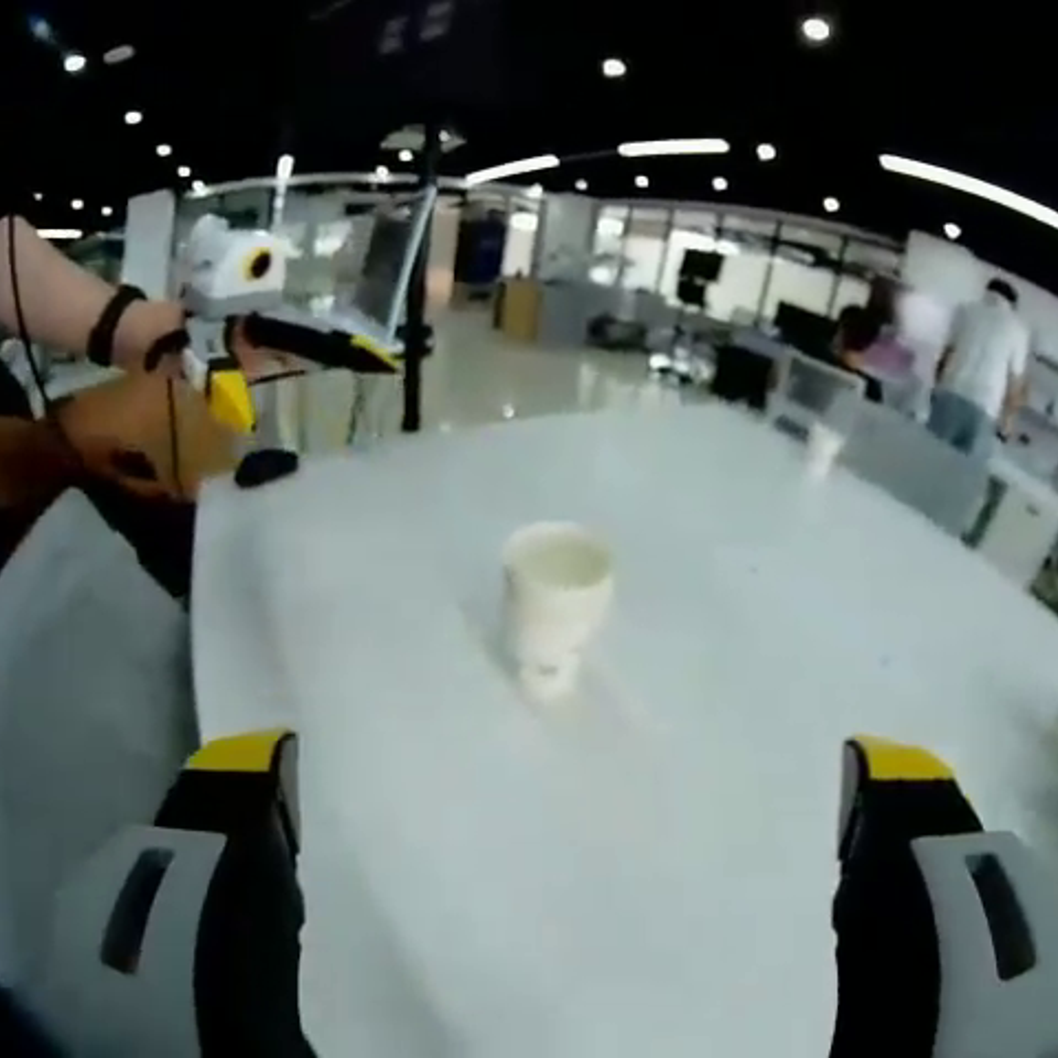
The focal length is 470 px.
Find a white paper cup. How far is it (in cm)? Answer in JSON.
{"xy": [558, 633], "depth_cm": 31.3}
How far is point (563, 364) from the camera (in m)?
4.545
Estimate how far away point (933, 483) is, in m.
0.800
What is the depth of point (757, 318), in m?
4.739
